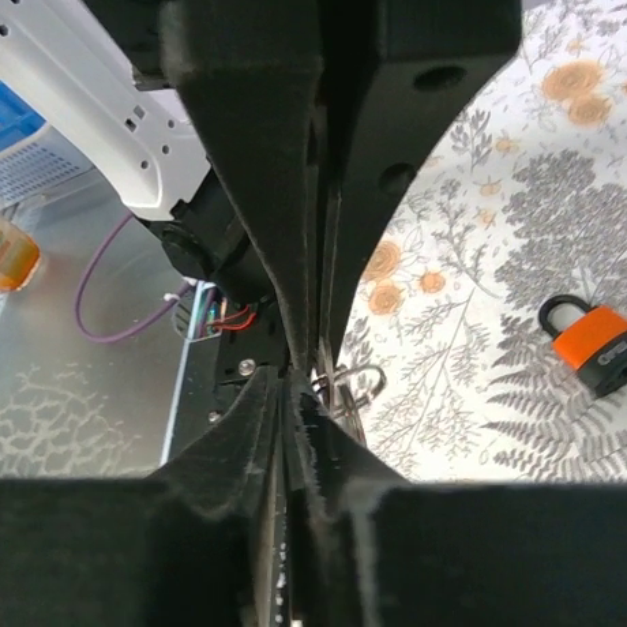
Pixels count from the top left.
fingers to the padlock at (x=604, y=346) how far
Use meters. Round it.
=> Around 0.27 m
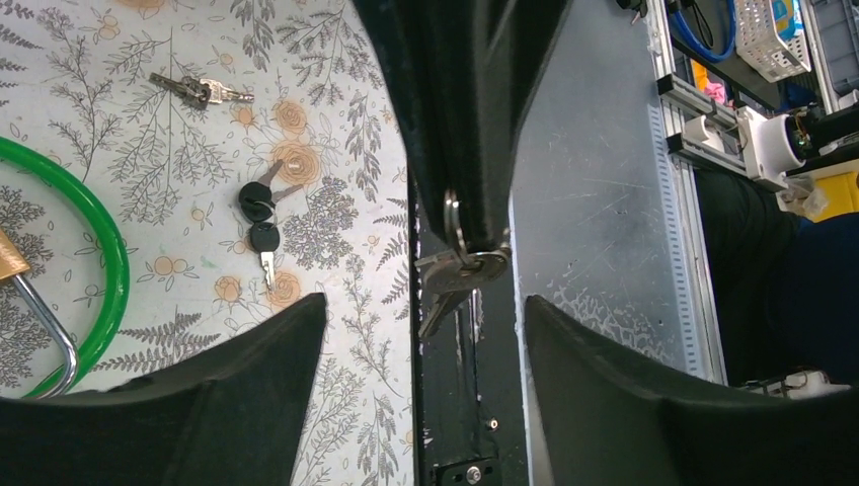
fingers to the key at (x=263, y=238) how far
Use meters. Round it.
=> Around 0.22 m
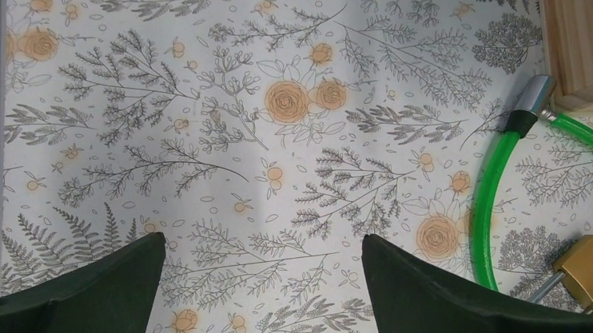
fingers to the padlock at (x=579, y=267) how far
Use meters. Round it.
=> Around 0.31 m
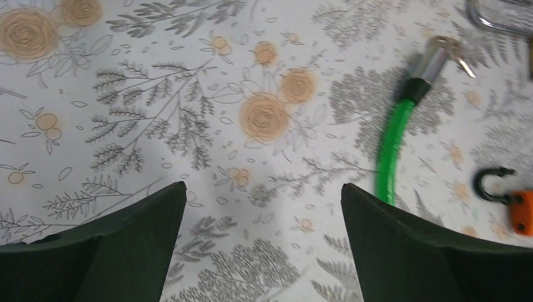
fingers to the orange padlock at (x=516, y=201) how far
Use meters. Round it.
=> Around 0.26 m
